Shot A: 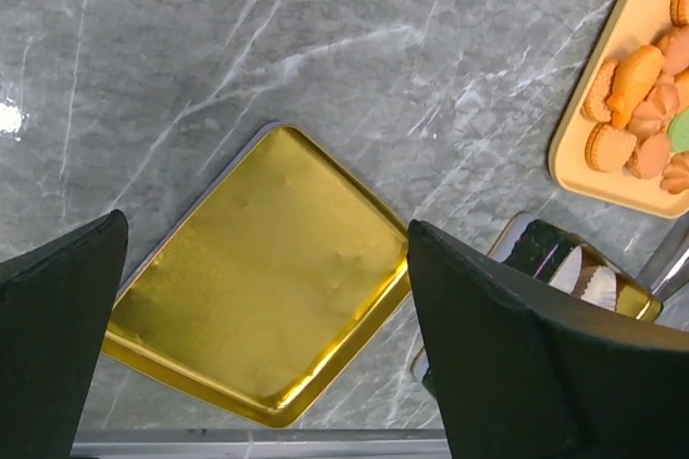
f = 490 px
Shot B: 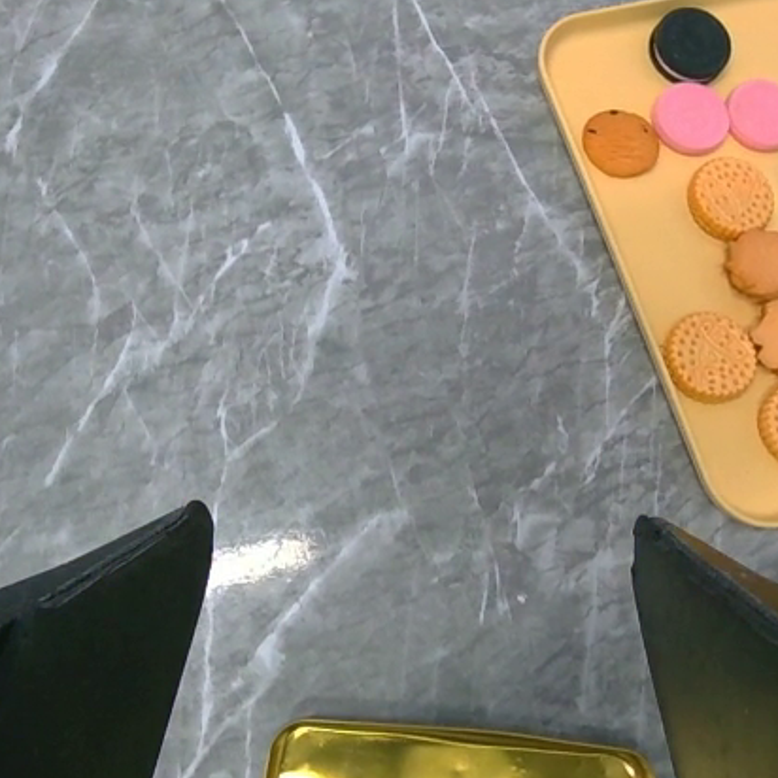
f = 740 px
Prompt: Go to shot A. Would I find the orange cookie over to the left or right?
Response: right

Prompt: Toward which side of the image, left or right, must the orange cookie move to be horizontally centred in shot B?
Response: left

